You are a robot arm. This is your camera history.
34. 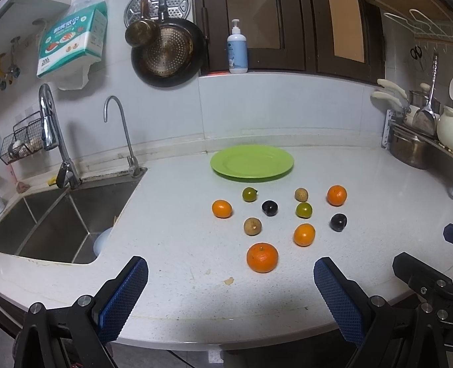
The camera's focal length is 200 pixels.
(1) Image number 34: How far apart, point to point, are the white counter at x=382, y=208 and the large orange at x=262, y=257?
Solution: They're about 12.1 in apart.
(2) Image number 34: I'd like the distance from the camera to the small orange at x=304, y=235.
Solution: Maybe 10.7 in.
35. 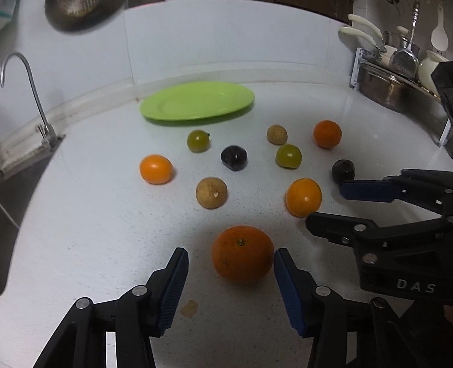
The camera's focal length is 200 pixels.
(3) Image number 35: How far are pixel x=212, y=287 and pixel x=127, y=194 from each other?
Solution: That's roughly 5.4 in.
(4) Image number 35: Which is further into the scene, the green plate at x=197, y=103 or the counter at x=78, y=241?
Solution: The green plate.
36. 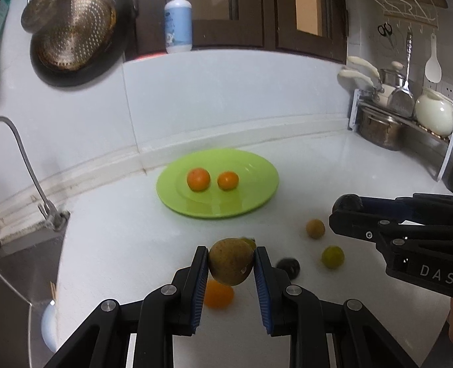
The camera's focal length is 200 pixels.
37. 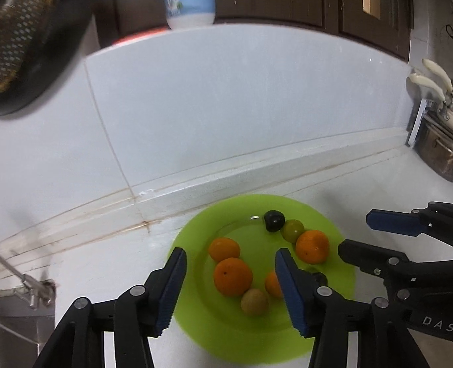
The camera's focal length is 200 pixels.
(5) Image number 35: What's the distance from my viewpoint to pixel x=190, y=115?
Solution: About 13.1 in from the camera.
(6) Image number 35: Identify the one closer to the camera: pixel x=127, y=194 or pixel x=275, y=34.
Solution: Pixel x=127, y=194 is nearer.
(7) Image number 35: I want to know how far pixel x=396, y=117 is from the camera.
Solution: 17.0 in, roughly.
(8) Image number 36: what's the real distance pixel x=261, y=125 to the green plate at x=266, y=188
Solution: 9.8 in
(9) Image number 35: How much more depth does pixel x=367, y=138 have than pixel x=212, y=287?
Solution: Close to 6.5 in.
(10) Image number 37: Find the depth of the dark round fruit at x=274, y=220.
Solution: About 9.7 in.
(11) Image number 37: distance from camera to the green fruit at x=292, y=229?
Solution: It's roughly 9.2 in from the lens.
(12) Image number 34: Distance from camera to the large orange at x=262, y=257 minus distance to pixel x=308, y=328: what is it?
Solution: by 2.7 in
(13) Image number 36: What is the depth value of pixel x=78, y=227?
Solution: Roughly 11.5 in.
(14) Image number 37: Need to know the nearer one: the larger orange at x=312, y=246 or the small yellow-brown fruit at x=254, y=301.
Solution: It looks like the small yellow-brown fruit is nearer.
